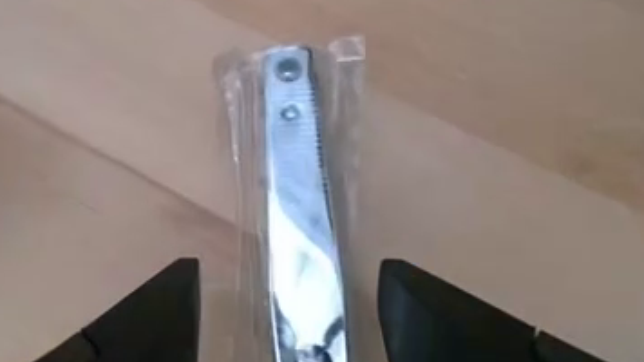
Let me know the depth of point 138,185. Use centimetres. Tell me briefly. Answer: Around 13.5 cm.
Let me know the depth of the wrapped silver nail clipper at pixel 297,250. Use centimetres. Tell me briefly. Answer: Around 12.6 cm.
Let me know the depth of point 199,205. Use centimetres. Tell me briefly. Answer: Around 13.4 cm.
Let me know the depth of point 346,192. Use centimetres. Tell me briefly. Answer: Around 13.7 cm.
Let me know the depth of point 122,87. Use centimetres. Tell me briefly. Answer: Around 14.1 cm.
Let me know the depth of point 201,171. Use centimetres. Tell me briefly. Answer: Around 13.6 cm.
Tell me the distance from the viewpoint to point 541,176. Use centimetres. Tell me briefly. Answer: It's 14.1 cm away.
